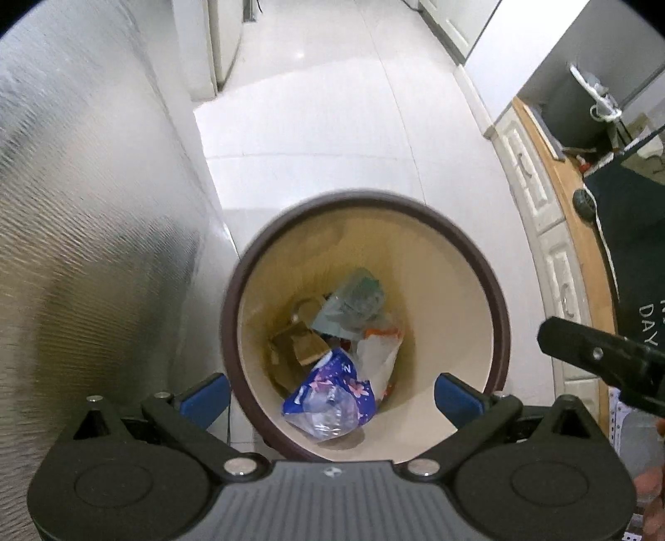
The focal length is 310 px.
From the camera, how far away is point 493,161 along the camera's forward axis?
989 mm

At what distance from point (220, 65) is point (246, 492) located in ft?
3.839

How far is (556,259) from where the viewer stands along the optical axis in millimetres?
778

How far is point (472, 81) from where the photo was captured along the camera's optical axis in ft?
3.303

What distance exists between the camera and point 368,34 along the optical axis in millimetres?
1125

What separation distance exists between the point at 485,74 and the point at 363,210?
123.0cm

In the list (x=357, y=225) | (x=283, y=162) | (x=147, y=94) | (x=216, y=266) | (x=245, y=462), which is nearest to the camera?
(x=245, y=462)

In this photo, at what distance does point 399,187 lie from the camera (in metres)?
0.861

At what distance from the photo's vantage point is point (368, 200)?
25.8 cm

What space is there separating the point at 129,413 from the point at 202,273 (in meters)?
0.342

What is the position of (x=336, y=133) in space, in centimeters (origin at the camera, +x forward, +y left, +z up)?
(87.8, -2.3, 52.4)

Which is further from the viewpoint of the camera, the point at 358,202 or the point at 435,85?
the point at 435,85

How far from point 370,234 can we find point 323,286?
0.360ft

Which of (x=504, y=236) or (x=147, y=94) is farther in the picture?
(x=504, y=236)

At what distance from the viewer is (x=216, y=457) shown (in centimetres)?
6.2

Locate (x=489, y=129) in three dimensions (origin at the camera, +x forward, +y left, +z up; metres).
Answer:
(0.974, -0.632, 0.674)

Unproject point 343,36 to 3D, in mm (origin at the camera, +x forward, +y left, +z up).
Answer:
(1079, -66, 1255)

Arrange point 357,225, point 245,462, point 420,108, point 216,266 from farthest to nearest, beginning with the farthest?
point 420,108, point 216,266, point 357,225, point 245,462

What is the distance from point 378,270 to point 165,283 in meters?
0.248

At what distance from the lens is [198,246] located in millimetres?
364

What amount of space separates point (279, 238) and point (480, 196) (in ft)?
3.069

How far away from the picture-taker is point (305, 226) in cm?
25.1

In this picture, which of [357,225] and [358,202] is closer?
[358,202]
